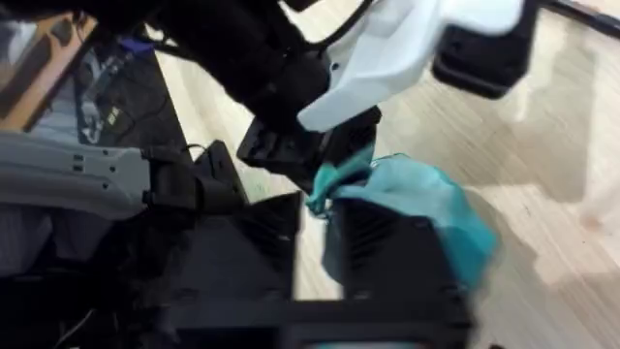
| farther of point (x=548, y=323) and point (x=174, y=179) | point (x=174, y=179) |
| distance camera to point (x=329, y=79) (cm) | 19 |
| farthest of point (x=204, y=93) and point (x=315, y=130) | point (x=204, y=93) |
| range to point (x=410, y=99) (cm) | 39 |
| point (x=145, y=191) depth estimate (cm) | 35 |
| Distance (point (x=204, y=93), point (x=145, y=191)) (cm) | 28 |
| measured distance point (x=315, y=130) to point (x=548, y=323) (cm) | 25 |
